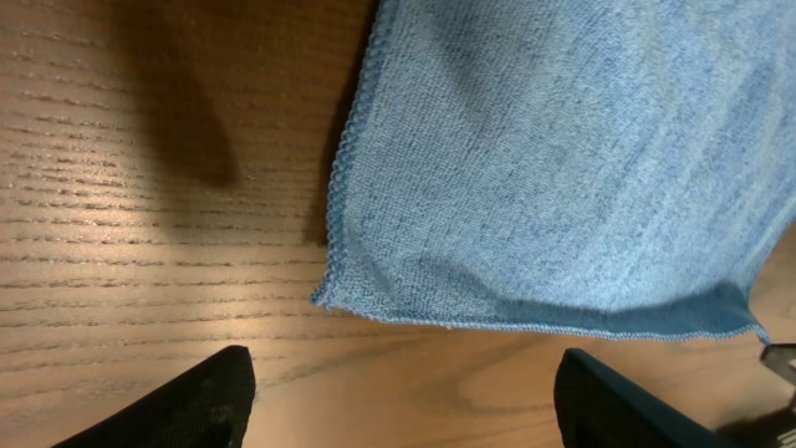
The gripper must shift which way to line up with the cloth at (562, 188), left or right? right
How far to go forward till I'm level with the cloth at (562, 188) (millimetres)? 87
